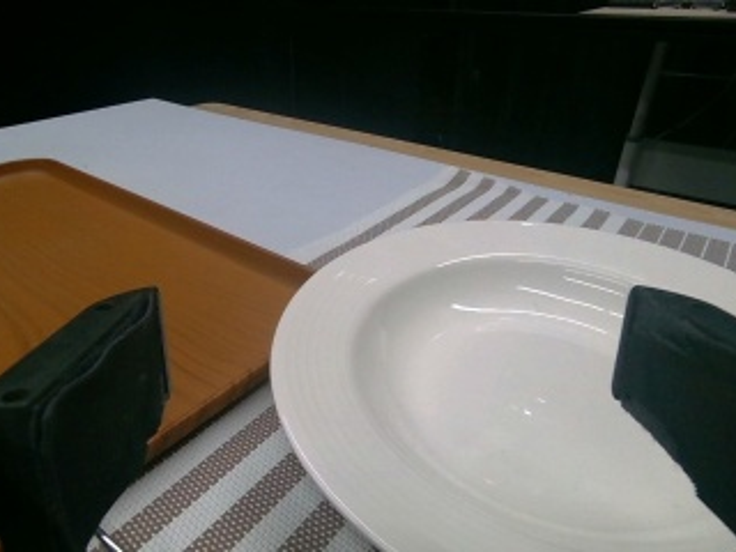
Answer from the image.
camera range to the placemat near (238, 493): 0.169 metres.
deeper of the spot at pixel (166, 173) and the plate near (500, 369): The spot at pixel (166, 173).
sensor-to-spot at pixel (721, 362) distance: 0.074 metres.
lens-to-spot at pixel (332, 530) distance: 0.158 metres.
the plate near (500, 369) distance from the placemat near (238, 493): 0.117 metres.
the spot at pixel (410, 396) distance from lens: 0.198 metres.
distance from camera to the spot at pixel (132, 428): 0.074 metres.
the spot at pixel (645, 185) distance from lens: 1.504 metres.
